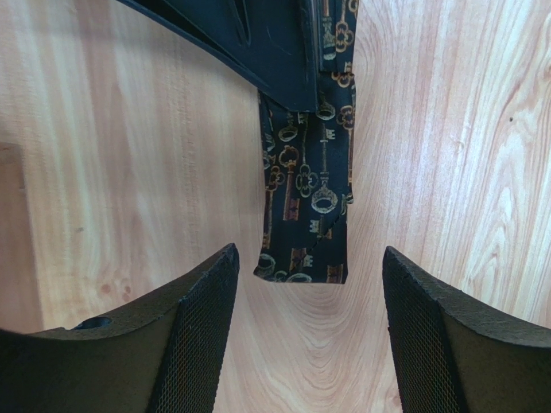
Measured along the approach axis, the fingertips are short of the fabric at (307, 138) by 4.2 cm.
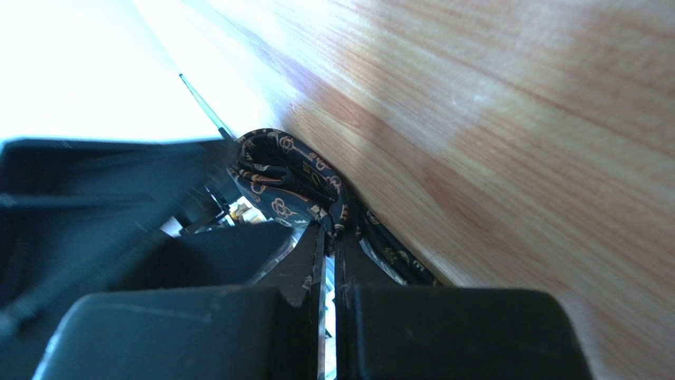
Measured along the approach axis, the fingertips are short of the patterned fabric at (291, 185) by 1.7 cm.
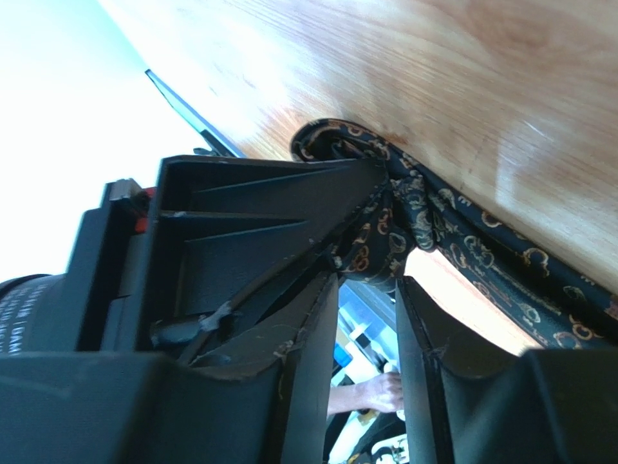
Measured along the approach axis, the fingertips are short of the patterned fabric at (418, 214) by 1.9 cm.
